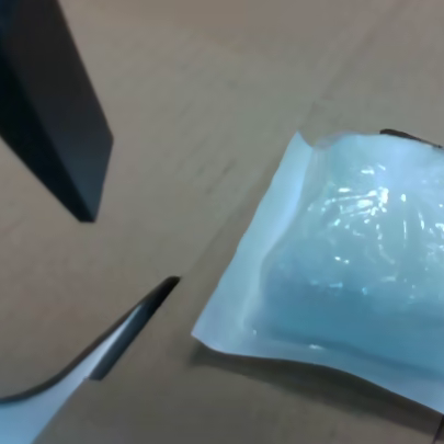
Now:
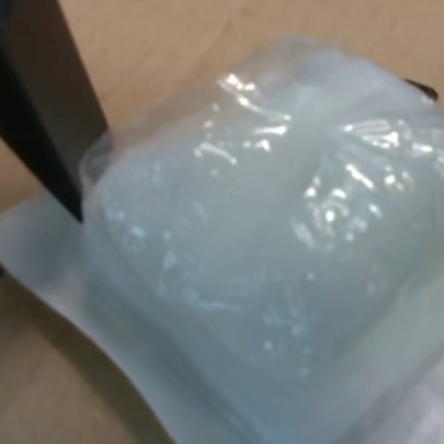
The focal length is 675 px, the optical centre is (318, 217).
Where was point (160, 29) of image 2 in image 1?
[266, 110]
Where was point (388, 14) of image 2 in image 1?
[429, 96]
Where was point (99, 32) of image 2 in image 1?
[224, 113]
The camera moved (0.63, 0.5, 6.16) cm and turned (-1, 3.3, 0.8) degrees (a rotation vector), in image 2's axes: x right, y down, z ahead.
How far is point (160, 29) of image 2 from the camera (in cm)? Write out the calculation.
In image 1: (266, 110)
Lens distortion: small
Corrected for the turn = (266, 110) rotated by (1, -3.3, -0.8) degrees = (225, 98)
Shift in y = 98 − 29 = 69 px
Pixels from centre = 98 − 217 = -119 px
Depth = (focal length × move down − pixels from centre × move ahead) ÷ shift = (675 × 0.5 − (-119) × 6.16) ÷ 69 = (337.5 − (-733.04)) ÷ 69 = 1070.54 ÷ 69 = 15.5 cm
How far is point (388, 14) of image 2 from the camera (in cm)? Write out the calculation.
In image 1: (429, 96)
Lens distortion: small
Corrected for the turn = (429, 96) rotated by (1, -3.3, -0.8) degrees = (388, 84)
Shift in y = 84 − 14 = 70 px
Pixels from centre = 84 − 217 = -133 px
Depth = (focal length × move down − pixels from centre × move ahead) ÷ shift = (675 × 0.5 − (-133) × 6.16) ÷ 70 = (337.5 − (-819.28)) ÷ 70 = 1156.78 ÷ 70 = 16.5 cm
